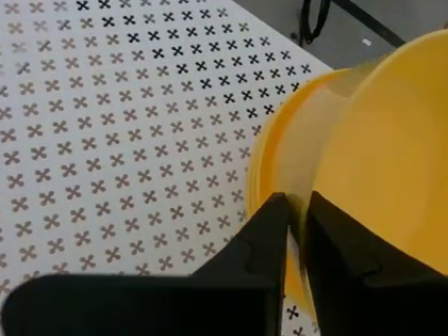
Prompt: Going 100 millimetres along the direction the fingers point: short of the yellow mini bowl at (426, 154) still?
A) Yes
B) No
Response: B) No

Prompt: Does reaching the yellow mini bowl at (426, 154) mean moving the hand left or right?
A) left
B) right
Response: B) right

